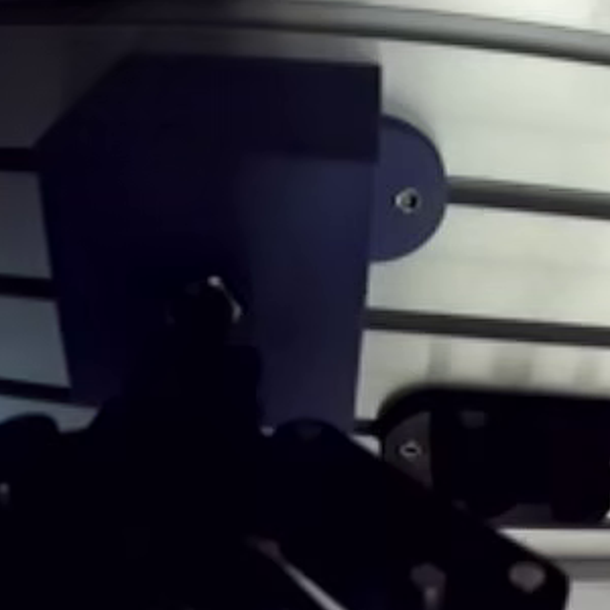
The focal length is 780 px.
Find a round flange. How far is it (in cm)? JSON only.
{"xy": [407, 171], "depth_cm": 22.2}
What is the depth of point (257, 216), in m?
0.164
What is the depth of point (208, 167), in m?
0.159
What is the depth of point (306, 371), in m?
0.184
